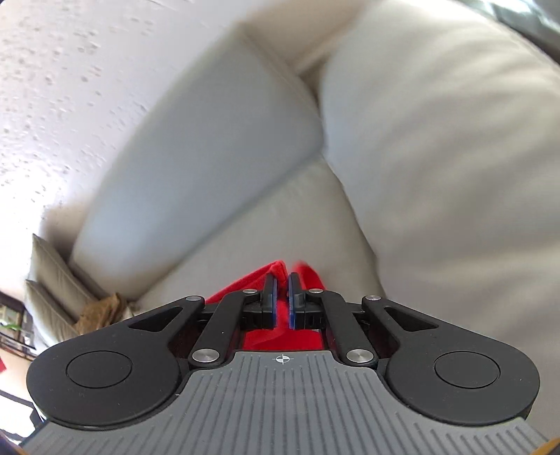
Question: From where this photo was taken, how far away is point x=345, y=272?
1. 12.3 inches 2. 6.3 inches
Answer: 1

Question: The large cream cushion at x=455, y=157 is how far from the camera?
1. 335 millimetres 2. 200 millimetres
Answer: 2

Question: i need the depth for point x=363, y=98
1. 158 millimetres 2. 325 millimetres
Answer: 2

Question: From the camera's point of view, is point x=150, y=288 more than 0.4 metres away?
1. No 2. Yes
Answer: 2

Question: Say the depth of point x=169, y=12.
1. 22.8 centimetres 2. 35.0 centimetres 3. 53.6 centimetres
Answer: 2

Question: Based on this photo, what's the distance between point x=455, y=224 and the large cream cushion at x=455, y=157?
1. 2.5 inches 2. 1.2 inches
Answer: 1

